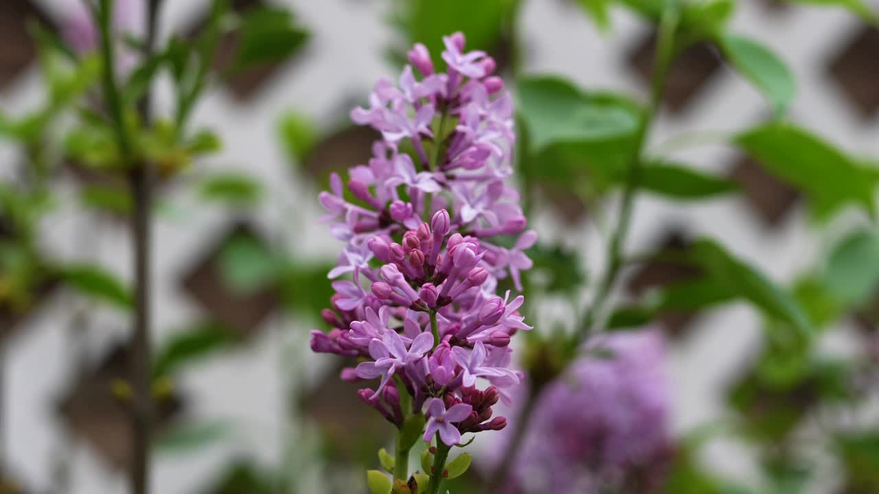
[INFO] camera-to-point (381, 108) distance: 12.1 inches.
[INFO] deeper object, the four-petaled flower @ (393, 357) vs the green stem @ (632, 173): The green stem.
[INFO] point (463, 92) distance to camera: 12.3 inches.
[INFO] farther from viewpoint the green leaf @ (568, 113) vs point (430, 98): The green leaf @ (568, 113).
